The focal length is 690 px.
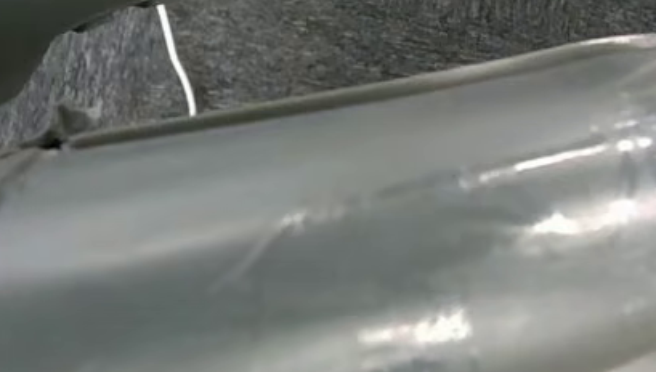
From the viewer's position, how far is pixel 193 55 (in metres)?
0.818

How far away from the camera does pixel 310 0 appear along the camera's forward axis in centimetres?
84.5

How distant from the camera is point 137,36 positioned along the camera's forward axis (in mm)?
816

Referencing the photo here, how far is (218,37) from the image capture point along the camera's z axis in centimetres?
82.4

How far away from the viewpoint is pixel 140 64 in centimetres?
81.0

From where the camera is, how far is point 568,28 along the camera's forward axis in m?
0.910

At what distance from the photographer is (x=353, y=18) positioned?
85.3 centimetres

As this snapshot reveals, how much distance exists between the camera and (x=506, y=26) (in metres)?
0.892
